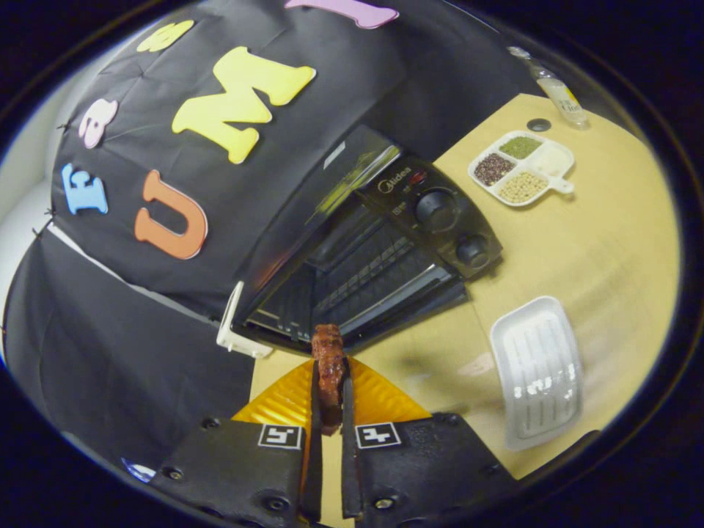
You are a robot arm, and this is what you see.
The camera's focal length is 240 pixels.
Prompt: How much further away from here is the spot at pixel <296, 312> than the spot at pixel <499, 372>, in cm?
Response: about 20.8 centimeters

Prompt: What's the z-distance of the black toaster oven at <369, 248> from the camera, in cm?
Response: about 41.3 centimeters

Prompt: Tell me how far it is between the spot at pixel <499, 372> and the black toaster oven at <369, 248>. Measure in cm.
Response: about 30.7 centimeters

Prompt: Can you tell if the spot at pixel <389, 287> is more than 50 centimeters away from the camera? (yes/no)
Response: no

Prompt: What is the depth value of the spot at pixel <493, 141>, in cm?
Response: about 33.1 centimeters

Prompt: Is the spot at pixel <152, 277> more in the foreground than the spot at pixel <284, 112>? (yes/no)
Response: no

